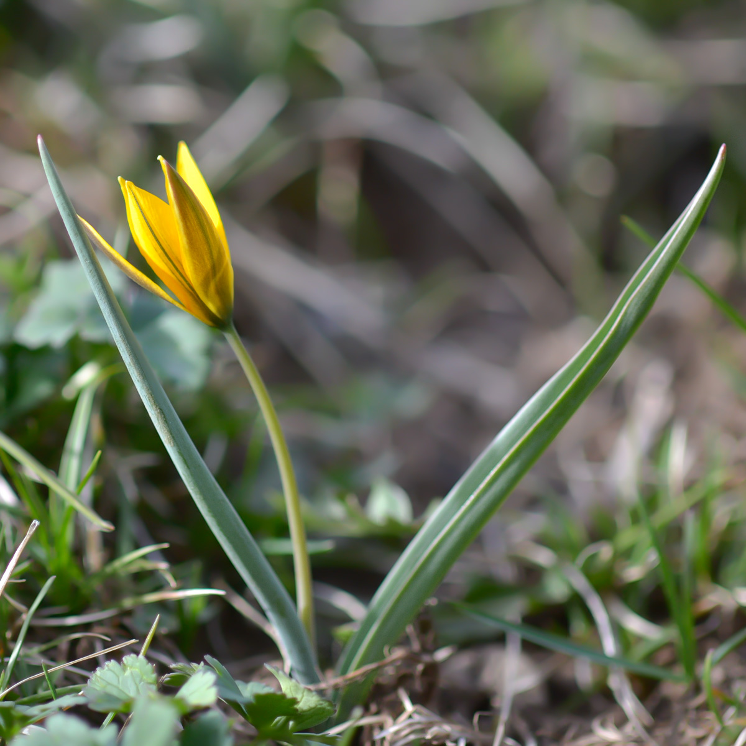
**I'm curious how wide the yellow-green stem seen at 286,484 is.**
0.2 cm

**Looking at this picture, how long is the yellow petal seen at 201,247?
A) 2.8 cm
B) 3.9 cm**
A

